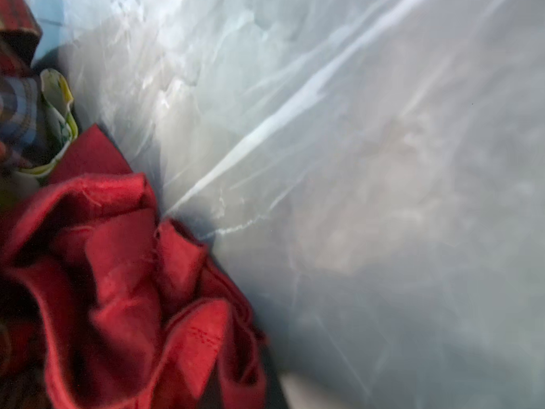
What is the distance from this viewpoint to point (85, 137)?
135 mm

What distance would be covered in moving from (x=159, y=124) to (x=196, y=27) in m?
0.040

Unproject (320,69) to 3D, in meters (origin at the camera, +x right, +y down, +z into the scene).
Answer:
(0.011, -0.031, 0.067)

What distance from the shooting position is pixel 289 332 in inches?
3.52

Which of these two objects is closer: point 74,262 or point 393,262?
point 393,262

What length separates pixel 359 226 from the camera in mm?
69

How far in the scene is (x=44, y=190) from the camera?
94 mm

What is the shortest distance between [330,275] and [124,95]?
0.122 metres

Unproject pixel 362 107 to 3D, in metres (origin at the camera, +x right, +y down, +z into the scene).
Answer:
(0.020, -0.021, 0.063)

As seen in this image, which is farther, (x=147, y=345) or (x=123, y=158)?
(x=123, y=158)

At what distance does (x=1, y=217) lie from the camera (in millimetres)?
91

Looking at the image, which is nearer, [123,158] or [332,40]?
[332,40]

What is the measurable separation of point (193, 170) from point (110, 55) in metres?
0.078

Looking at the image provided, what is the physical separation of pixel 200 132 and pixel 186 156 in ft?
0.042

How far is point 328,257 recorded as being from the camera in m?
0.076

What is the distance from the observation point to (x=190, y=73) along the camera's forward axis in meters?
0.093

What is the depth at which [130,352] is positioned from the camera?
0.083m
